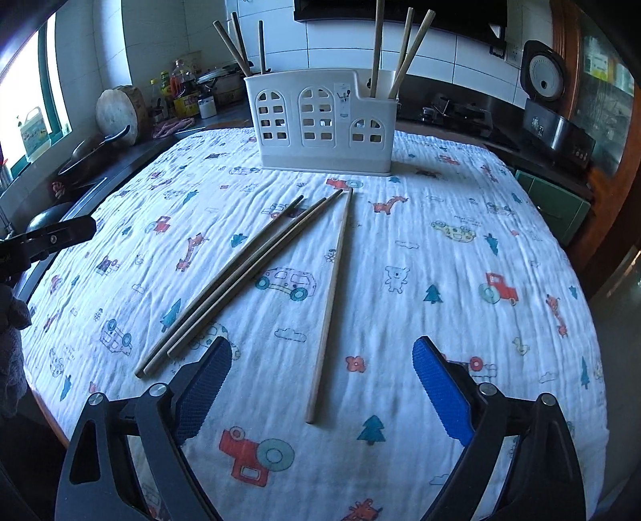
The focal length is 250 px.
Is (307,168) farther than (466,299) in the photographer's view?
Yes

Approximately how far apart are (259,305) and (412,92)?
1139 mm

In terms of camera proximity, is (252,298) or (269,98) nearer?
(252,298)

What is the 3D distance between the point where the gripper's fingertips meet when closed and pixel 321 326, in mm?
40

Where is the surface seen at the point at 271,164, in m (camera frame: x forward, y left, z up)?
(0.332, 0.070, 0.159)

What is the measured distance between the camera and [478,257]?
0.20 meters

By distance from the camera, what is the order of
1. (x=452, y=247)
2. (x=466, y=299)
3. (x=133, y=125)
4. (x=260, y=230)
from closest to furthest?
1. (x=466, y=299)
2. (x=452, y=247)
3. (x=260, y=230)
4. (x=133, y=125)

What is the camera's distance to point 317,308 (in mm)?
179

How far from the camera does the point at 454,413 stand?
6.6 centimetres

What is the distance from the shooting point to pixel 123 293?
0.20m

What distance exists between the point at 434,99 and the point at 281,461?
1127mm

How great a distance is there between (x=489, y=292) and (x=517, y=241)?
0.11 meters

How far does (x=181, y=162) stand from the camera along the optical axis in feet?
1.34

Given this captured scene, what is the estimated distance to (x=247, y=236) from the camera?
236 millimetres

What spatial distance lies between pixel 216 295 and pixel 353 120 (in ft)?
0.81

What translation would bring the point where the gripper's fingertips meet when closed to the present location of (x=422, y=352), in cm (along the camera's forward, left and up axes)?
(-2.7, -4.6, 0.0)

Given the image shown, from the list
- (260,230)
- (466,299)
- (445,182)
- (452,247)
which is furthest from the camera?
(445,182)

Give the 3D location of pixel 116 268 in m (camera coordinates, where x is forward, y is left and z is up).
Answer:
(0.221, 0.241, 0.005)

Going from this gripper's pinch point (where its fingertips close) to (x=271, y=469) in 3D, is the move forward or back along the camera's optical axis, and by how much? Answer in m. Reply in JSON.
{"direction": "back", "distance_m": 0.022}

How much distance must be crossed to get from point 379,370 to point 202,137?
2.099 ft

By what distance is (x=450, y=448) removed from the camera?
106 mm

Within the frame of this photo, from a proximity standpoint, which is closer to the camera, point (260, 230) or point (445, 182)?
point (260, 230)

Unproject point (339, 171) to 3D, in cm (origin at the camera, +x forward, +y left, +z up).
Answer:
(31.3, -2.7, 13.7)

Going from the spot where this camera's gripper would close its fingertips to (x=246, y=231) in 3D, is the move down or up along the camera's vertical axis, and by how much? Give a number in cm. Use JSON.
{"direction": "up", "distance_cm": 7.9}

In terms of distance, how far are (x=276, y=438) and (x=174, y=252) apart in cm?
20.7

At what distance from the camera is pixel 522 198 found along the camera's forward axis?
0.948 feet

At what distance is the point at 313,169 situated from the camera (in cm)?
32.0
